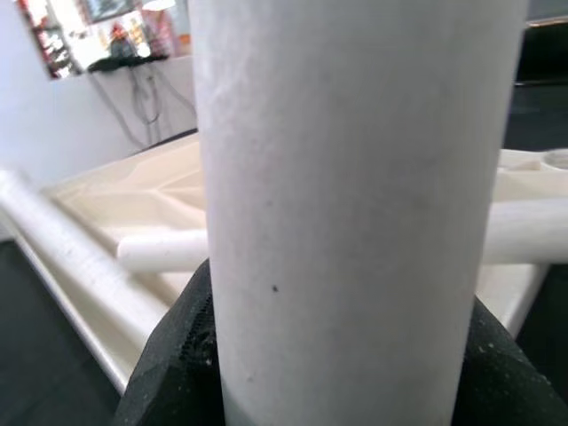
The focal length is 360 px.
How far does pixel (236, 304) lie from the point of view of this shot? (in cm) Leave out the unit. 5.7
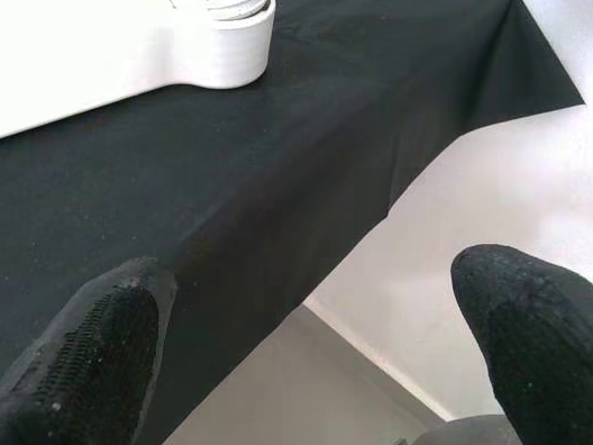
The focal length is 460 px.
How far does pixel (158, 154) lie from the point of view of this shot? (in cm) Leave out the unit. 22.3
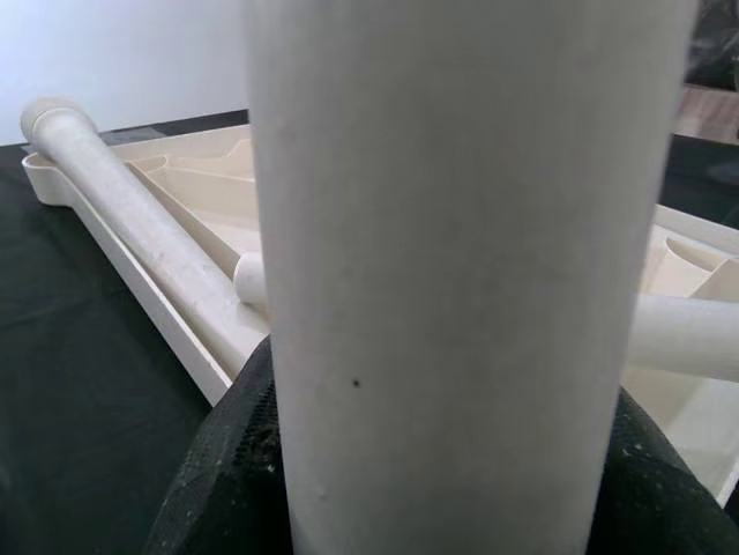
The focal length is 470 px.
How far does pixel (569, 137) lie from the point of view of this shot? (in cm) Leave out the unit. 4.5
